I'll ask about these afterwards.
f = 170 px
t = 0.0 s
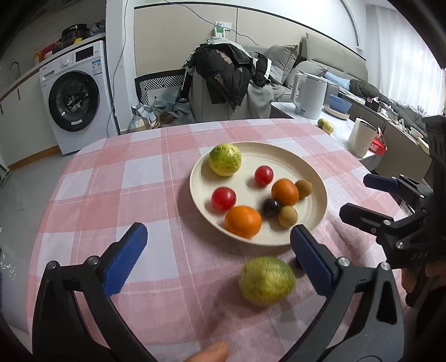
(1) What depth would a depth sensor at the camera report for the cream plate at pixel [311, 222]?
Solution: Around 19.1 cm
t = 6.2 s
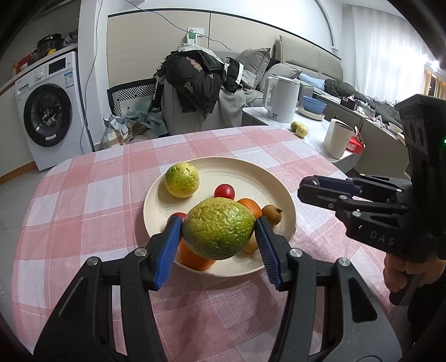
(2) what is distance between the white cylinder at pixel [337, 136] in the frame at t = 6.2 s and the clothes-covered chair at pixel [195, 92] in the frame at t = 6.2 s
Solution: Around 76.9 cm
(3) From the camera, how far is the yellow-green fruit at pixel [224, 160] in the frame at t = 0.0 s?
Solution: Around 23.6 cm
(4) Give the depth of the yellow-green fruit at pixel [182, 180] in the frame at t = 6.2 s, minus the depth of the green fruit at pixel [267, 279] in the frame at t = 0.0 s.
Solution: 10.2 cm
